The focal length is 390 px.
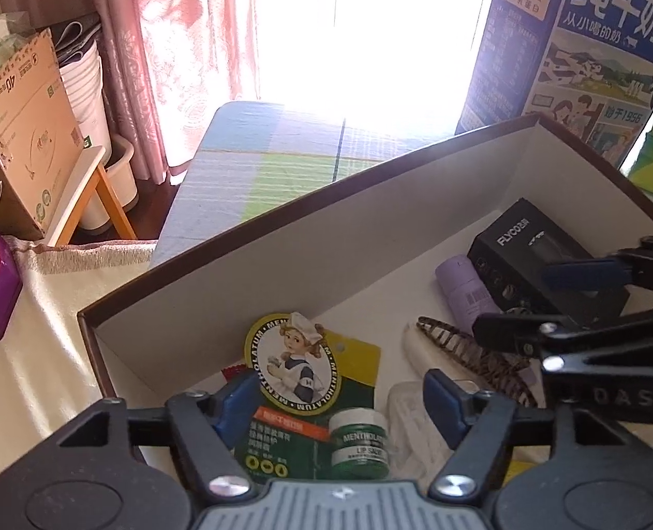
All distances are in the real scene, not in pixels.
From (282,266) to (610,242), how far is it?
0.847 feet

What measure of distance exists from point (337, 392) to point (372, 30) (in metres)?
1.395

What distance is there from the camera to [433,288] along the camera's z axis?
0.288 m

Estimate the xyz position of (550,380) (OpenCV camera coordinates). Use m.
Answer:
(0.073, 0.037, 0.107)

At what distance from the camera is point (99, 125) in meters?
1.075

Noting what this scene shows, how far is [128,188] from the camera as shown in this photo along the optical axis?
1.283 meters

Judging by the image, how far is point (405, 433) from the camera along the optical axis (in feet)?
0.644

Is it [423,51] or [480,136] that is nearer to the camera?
[480,136]

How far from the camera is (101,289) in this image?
0.600 meters

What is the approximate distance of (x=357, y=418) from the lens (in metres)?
0.184

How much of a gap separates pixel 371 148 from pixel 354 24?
3.625 feet

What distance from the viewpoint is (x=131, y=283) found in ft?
0.486

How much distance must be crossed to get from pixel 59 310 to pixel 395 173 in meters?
0.643

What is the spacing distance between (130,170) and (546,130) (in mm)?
1372

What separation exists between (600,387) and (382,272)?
0.201 metres

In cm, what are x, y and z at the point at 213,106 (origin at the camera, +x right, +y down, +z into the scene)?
(-41.8, -58.8, 130.0)

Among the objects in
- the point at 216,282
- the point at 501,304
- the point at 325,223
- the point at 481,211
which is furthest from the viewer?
the point at 481,211

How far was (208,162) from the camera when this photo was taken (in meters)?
0.372

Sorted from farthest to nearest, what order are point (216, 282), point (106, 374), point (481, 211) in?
point (481, 211) > point (216, 282) > point (106, 374)

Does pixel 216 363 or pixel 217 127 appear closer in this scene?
pixel 216 363

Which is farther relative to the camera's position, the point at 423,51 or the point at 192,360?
the point at 423,51

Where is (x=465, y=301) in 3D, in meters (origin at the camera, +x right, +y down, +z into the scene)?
(0.097, 0.025, 0.256)

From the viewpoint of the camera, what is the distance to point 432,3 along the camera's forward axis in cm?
114.8
